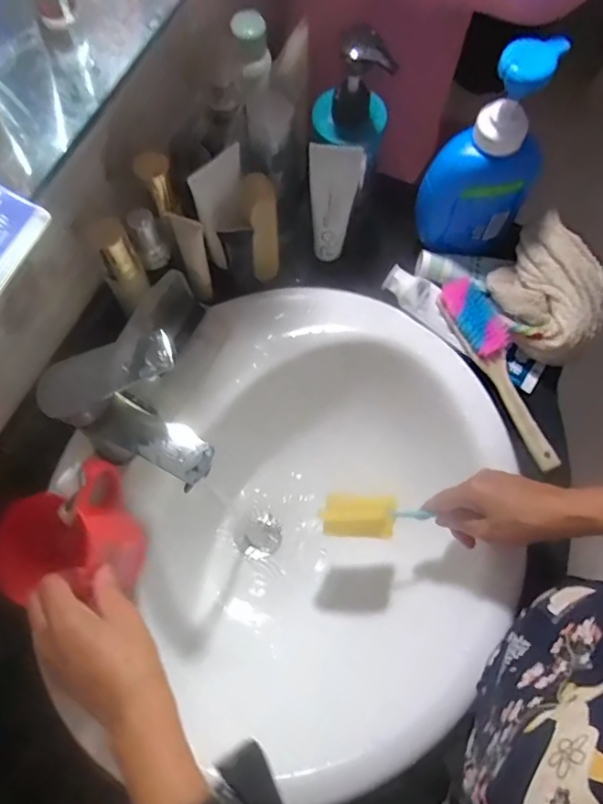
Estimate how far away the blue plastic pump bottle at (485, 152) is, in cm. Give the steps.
Edges: (556, 35), (439, 253)
True span ≈ 24.1 cm
Span in the image = √((556 - 439)² + (253 - 35)²) = 247 px
Focal length ≈ 560 px
Depth = focal length · true span / span in the image = 560 · 24.1 / 247 = 54.6 cm
